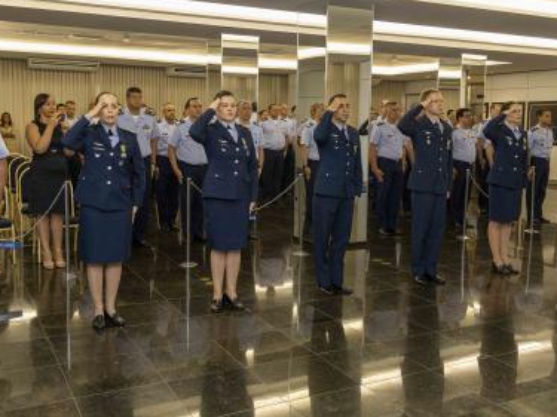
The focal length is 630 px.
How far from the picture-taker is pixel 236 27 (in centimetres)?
972

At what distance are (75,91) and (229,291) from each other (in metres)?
12.0

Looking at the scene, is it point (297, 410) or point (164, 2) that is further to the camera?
point (164, 2)

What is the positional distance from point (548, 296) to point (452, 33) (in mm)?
6915

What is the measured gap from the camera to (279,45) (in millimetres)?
12122

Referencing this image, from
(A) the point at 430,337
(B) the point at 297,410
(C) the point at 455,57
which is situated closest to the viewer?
(B) the point at 297,410

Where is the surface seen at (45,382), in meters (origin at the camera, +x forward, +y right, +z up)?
(3.54, -1.30, -0.97)

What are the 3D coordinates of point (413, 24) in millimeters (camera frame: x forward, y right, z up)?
(9534, 2089, 2846)

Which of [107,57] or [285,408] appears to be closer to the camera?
[285,408]

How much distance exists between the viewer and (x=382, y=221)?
27.9 feet

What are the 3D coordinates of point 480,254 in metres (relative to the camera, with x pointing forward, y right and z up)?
(7.04, 2.27, -0.51)

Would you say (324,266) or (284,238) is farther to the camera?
(284,238)

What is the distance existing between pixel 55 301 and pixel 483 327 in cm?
330

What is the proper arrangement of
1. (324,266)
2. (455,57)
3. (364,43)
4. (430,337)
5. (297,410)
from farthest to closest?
(455,57) → (364,43) → (324,266) → (430,337) → (297,410)

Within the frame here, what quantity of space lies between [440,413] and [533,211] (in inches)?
257

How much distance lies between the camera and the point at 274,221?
935cm

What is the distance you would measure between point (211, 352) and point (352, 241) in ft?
12.5

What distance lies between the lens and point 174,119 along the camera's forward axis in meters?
9.20

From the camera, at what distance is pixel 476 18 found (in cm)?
871

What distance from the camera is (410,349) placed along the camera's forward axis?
4.11 metres

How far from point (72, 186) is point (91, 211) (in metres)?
2.76

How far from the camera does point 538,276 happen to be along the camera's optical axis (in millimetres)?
6063

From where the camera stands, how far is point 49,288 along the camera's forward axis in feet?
17.8
